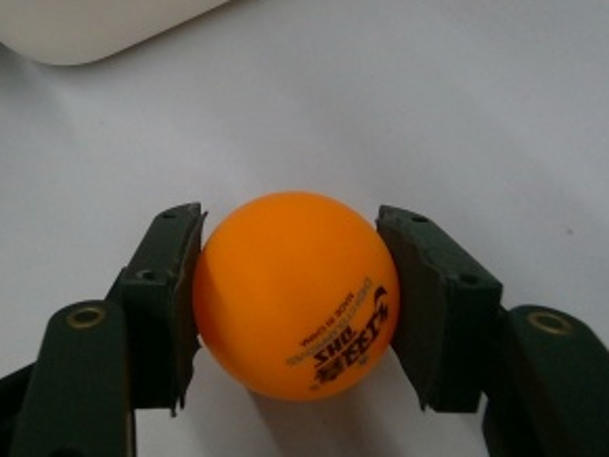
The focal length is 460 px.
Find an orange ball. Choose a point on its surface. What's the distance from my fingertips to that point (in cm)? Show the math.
Where the fingertips would meet: pixel (280, 231), depth ≈ 11.2 cm
Orange ball: pixel (296, 284), depth ≈ 6.3 cm
Ahead = object depth - fingertip depth = 6.3 - 11.2 = -4.9 cm
Right of the fingertips ≈ -0.2 cm
Down from the fingertips ≈ 0.4 cm
Straight-line distance = √(ahead² + right² + down²) = √((-4.9)² + (-0.2)² + 0.4²) = 4.9 cm
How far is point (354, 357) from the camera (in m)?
0.064
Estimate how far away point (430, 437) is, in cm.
10.3
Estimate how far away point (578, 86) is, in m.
0.144
